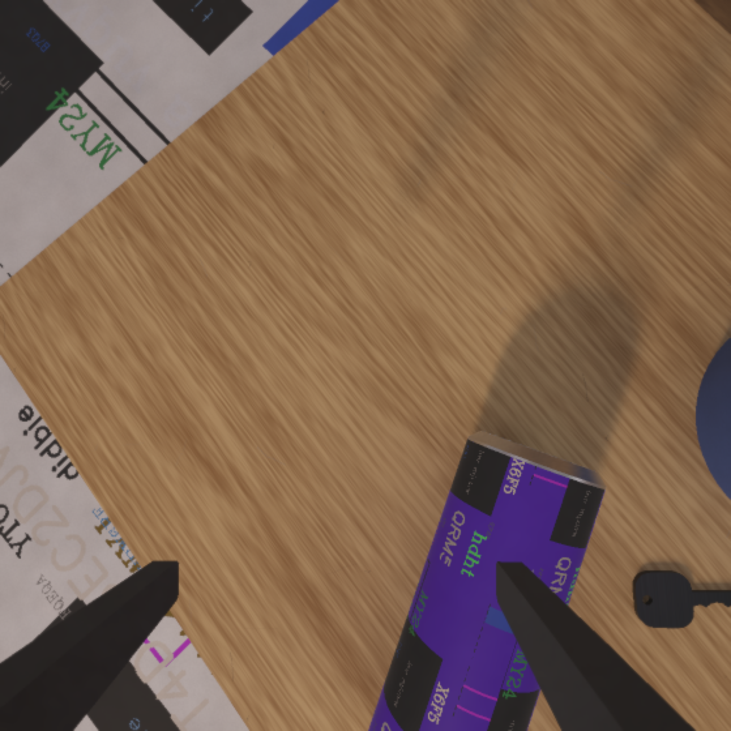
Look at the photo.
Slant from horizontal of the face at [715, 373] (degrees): 87
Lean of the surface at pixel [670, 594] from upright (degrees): 90
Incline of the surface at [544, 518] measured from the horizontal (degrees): 5
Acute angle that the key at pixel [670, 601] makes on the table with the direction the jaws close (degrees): 2
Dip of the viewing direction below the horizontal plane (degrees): 82
